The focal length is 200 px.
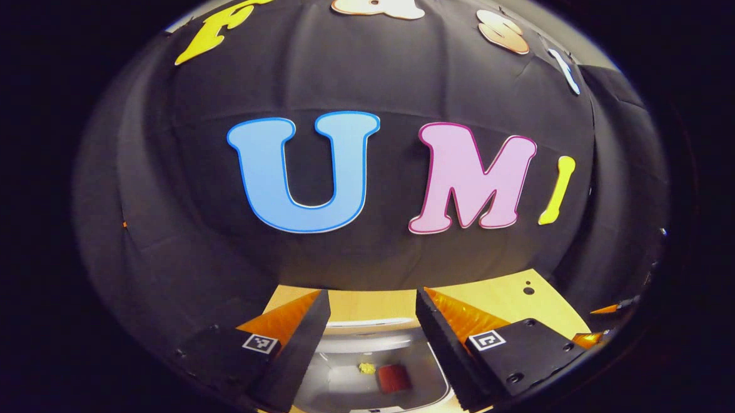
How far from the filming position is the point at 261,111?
0.330 m

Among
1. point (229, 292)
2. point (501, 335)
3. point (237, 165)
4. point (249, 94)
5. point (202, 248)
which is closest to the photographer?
point (501, 335)

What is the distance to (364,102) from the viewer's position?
1.140 feet

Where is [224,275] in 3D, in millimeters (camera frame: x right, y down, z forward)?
(-501, 275, 528)

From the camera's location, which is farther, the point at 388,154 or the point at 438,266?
the point at 438,266

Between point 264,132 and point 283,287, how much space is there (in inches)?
24.07

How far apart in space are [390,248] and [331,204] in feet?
0.726

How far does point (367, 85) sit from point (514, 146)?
405mm

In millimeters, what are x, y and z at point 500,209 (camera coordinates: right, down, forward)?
(388, 11, 492)

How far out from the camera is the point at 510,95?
0.341 metres

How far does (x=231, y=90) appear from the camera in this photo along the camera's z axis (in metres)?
0.294

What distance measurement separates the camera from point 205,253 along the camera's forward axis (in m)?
0.477

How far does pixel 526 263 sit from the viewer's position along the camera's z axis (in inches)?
25.44

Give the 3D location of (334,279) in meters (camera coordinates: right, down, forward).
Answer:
(-0.106, 0.269, 0.605)

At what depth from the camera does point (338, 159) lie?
39.5 centimetres

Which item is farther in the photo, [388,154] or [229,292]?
[229,292]

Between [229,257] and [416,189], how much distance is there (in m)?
0.601

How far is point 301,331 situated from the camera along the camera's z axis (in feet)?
0.272

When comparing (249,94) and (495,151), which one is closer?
(249,94)

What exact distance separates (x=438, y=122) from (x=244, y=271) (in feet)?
2.443

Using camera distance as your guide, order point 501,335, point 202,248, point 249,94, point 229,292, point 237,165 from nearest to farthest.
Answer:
point 501,335 → point 249,94 → point 237,165 → point 202,248 → point 229,292

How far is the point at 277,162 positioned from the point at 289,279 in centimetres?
45.2

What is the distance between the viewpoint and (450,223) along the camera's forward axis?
506mm
